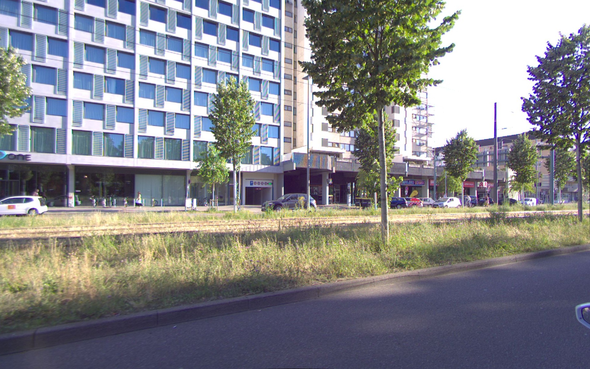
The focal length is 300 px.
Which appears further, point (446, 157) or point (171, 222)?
point (446, 157)

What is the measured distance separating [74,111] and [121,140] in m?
4.76

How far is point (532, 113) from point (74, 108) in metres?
36.5

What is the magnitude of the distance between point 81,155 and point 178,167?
927cm

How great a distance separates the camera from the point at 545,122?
1172cm

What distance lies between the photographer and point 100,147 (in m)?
31.1

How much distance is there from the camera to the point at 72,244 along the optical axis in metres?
6.78

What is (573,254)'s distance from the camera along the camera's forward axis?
7.20 metres

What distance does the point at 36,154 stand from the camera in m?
28.5

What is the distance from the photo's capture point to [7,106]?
38.7 feet

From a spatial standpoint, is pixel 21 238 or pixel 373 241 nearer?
pixel 373 241

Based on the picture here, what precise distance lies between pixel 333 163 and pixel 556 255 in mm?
36515

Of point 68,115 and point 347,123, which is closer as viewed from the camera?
point 347,123

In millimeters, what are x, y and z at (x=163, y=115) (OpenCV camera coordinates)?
(-15127, -7679, 34105)

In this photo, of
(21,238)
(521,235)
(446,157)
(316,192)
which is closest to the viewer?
(21,238)

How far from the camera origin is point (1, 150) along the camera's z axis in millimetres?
27216

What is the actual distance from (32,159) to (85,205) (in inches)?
243

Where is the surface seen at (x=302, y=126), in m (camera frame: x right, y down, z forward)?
(0.88, -10.17, 53.12)

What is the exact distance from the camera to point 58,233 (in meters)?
9.03

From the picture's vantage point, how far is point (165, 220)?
1336 cm

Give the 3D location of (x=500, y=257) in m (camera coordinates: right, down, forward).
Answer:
(4.24, 1.42, 6.31)

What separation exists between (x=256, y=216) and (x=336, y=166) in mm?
29462

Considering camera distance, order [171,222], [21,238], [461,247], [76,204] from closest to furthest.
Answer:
1. [461,247]
2. [21,238]
3. [171,222]
4. [76,204]
